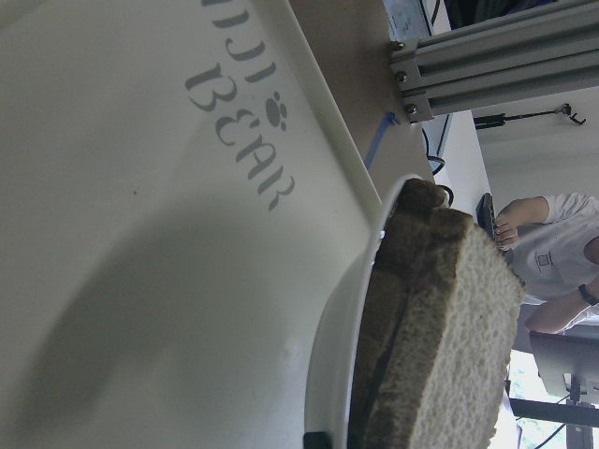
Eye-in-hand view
camera depth of the spot at pixel (233, 265): 193 millimetres.
the tray @ (141, 234) depth: 152 millimetres.
depth excess of the spot at pixel (334, 382) over the spot at pixel (10, 120): 21 millimetres.
excess range of the spot at pixel (405, 71) relative to the spot at pixel (451, 361): 236 millimetres.
the bread @ (449, 346) depth from viewpoint: 138 millimetres.
measured depth of the spot at pixel (256, 155): 210 millimetres.
estimated depth of the spot at pixel (133, 391): 147 millimetres.
